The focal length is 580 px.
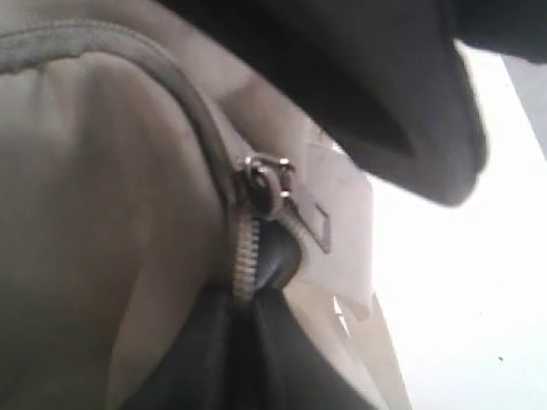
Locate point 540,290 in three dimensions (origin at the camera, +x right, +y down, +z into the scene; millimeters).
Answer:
(193, 62, 448)

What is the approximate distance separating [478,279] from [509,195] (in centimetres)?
10.0

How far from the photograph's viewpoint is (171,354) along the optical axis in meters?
0.091

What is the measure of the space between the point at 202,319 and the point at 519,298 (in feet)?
1.242

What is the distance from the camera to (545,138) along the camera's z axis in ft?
1.988

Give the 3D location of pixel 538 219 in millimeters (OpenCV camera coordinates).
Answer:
(210, 11, 489)

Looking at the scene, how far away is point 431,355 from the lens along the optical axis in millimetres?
361

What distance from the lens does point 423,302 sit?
1.238ft

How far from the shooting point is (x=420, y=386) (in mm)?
346

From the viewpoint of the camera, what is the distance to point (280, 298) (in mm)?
112

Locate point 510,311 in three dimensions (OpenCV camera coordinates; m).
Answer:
(0.161, 0.073, 0.420)

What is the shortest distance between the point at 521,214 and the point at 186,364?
1.453 ft

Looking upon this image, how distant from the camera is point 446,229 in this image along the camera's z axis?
42.1 cm

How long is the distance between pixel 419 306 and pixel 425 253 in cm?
3.9

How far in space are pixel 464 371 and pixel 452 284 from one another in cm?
5.6

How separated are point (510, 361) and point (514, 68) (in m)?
0.352

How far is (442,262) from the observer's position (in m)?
0.404

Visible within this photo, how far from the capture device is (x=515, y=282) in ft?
1.431
